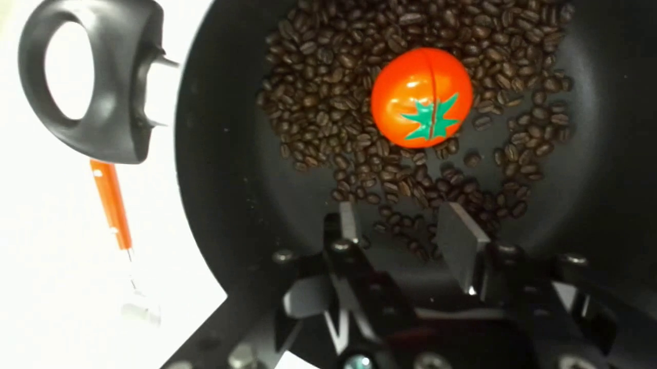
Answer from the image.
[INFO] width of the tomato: 0.059 metres
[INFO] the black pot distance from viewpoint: 0.267 metres
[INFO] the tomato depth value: 0.209 metres
